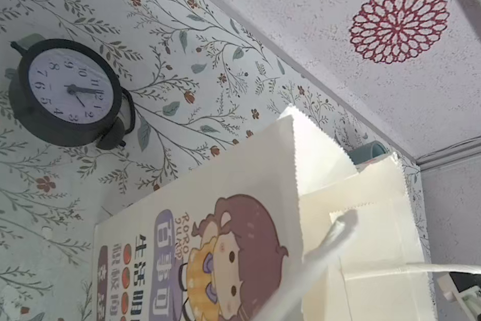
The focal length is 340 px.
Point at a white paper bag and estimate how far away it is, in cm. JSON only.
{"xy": [199, 251], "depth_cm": 19.2}
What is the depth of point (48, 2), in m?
0.36
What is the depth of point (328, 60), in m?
0.70
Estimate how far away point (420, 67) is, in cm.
70.8
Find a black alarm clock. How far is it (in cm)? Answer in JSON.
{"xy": [68, 100], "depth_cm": 32.3}
